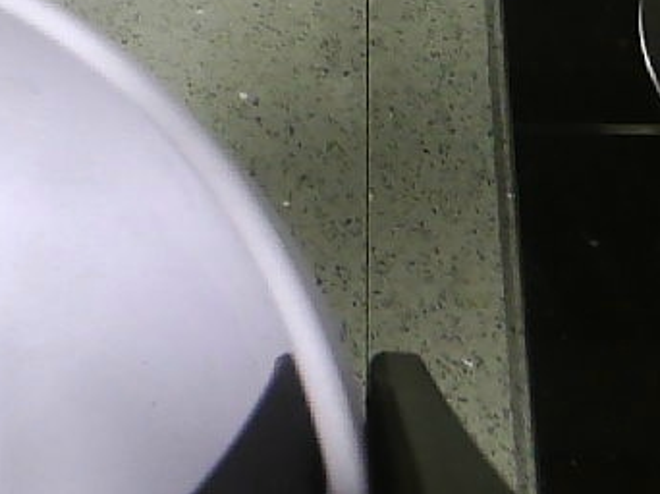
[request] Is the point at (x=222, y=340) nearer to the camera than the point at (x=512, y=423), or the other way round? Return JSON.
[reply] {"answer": "point at (x=222, y=340)"}
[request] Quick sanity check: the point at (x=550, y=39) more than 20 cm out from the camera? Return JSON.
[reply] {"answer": true}
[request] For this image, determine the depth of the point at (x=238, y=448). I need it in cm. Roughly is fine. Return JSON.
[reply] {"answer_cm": 9}
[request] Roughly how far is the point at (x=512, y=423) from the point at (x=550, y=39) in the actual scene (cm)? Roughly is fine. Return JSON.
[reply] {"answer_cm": 17}
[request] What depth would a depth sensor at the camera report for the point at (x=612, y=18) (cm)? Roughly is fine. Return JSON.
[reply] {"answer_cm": 42}
